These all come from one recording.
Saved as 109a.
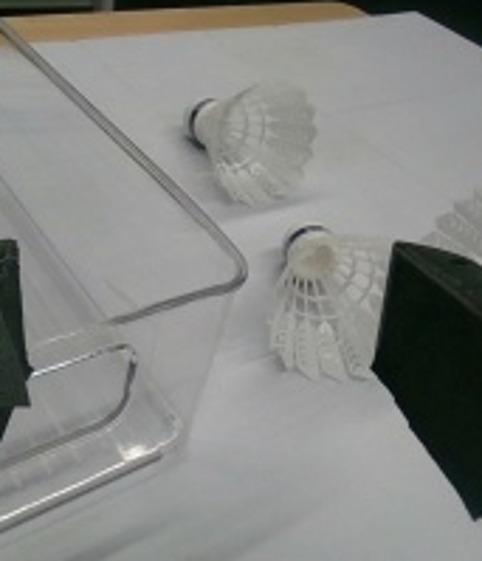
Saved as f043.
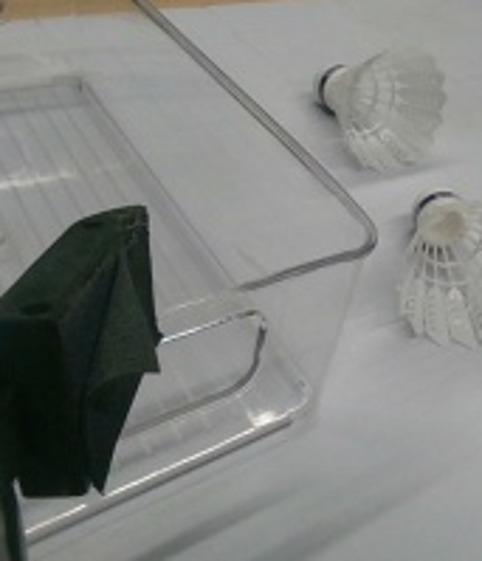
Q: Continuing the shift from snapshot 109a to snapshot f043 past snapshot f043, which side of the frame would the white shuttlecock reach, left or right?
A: Right.
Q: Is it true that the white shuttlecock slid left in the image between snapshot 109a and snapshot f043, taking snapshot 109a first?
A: No.
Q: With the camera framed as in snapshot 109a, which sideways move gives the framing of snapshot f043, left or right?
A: Left.
